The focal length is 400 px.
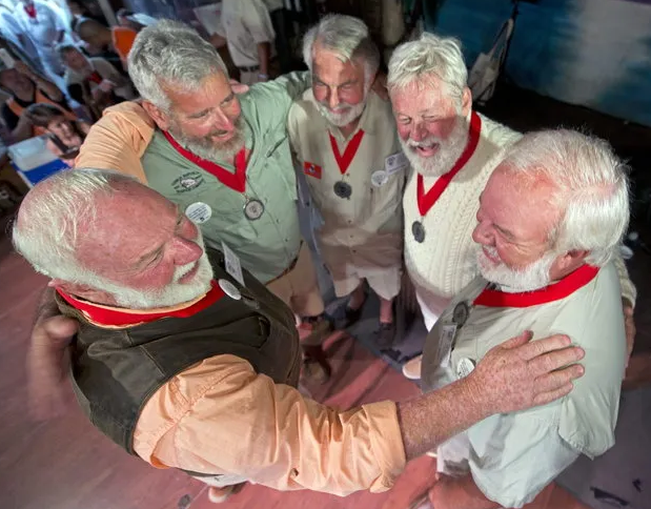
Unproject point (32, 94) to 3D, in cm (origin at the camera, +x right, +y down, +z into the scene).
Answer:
(-346, -189, 473)

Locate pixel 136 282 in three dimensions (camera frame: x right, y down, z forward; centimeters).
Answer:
(-59, 9, 126)

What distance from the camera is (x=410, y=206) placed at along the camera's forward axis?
225cm

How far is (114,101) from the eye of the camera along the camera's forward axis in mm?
4927

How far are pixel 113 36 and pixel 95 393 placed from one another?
455 cm

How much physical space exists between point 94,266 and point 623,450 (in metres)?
3.10

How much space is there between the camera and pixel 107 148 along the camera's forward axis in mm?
1867

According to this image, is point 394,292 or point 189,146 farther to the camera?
point 394,292

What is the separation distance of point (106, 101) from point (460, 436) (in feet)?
17.1

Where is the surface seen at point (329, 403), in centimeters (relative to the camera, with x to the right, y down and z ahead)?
(3, 110, 300)

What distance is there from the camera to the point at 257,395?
1.19 metres

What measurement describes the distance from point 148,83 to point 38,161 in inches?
144

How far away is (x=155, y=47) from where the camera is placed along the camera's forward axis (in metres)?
1.80

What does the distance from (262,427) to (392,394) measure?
2.03 meters

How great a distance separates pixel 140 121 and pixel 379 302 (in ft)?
7.80

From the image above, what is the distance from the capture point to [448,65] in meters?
1.77

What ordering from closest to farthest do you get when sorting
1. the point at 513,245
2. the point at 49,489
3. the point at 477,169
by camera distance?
1. the point at 513,245
2. the point at 477,169
3. the point at 49,489

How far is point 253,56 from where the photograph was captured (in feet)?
13.4

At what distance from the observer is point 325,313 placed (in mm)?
3541

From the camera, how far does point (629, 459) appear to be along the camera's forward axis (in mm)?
2487

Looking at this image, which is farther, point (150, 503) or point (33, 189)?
point (150, 503)

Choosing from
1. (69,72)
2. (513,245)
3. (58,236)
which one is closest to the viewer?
(58,236)

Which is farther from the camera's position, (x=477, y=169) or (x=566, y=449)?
(x=477, y=169)
